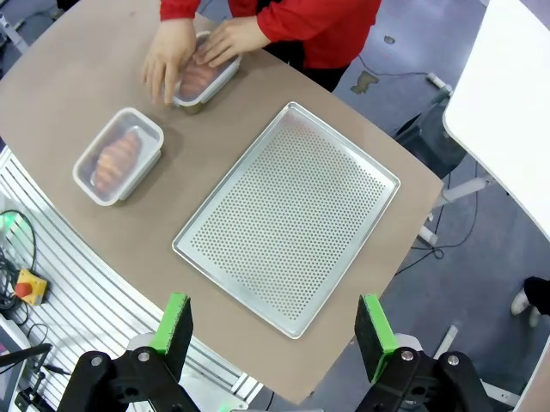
With the gripper opened to 60 cm, will the perforated metal tray fit between the fingers?
=> Yes
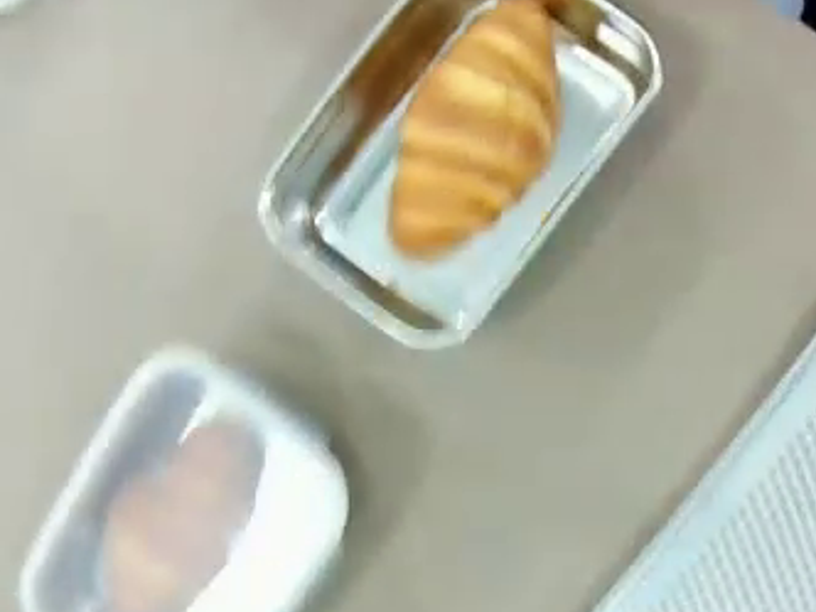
With the gripper opened to 3.3 cm, will the croissant at pixel (478, 136) fit between the fingers?
=> No
